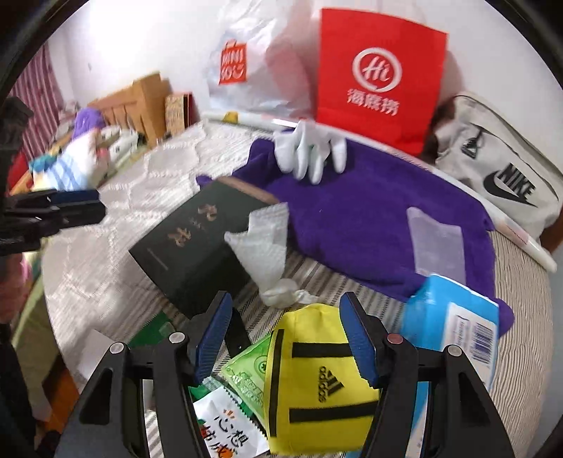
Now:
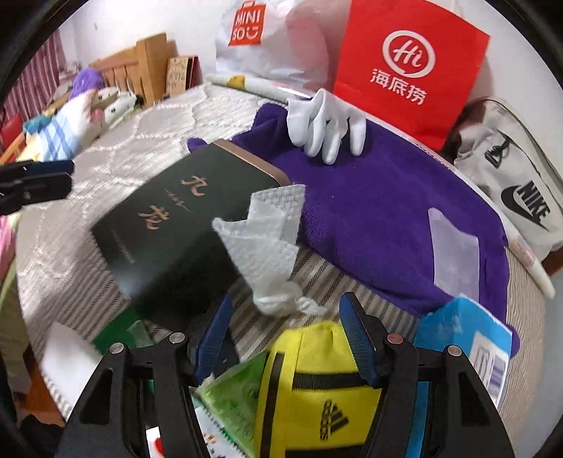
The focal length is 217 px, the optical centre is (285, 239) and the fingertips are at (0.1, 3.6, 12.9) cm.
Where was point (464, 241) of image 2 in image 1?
[446, 232]
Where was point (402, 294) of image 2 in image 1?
[384, 282]
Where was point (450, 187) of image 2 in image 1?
[430, 186]
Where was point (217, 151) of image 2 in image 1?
[221, 186]
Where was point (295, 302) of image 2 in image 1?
[292, 294]
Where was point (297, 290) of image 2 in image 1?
[293, 285]
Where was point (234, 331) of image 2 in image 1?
[247, 323]
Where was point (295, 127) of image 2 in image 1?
[281, 157]
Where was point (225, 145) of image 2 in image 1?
[227, 180]
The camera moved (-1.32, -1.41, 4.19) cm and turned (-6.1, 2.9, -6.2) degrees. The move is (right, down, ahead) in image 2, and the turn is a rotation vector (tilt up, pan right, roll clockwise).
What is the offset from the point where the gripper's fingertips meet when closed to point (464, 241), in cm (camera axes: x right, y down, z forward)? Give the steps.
Same point in image 1: (446, 232)
Lens distortion: too large to triangulate
Depth by eye ~ 18.9 cm
Right of the camera ~ 20.8 cm
Down from the camera ~ 0.3 cm
Offset = (right, down, depth) - fingertips = (20.8, 0.3, 18.9) - (0.1, 3.6, 12.9) = (20.7, -3.3, 6.0) cm
Between the fingers? no
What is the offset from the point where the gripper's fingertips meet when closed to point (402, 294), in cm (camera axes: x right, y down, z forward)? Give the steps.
Same point in image 1: (384, 282)
Lens distortion: too large to triangulate
Depth by eye ~ 14.6 cm
Right of the camera ~ 9.0 cm
Down from the camera ~ 4.2 cm
Offset = (right, down, depth) - fingertips = (9.0, 4.2, 14.6) - (0.1, 3.6, 12.9) = (8.9, 0.6, 1.7) cm
Between the fingers? no
